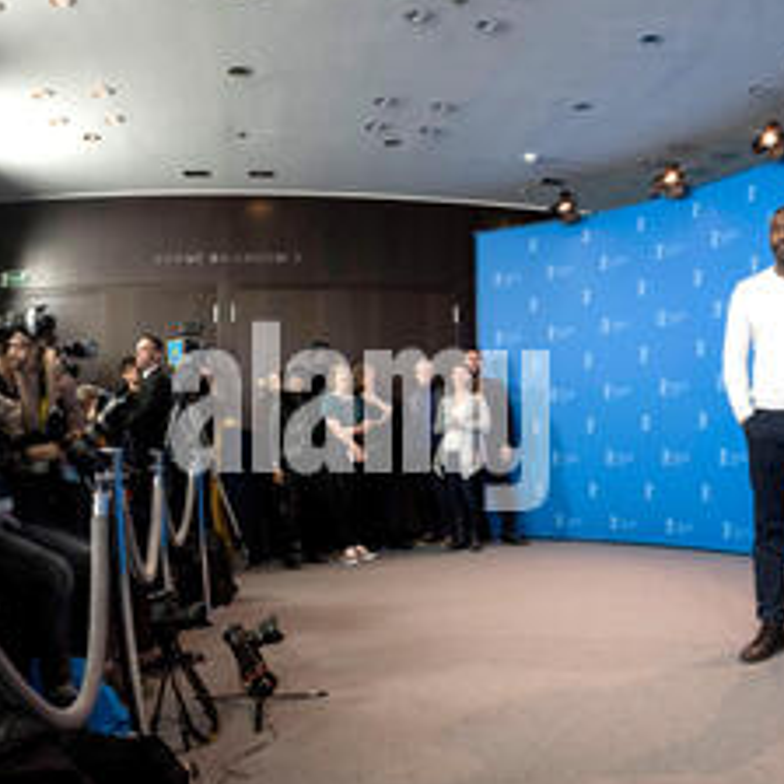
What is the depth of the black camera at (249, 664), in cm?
239.3
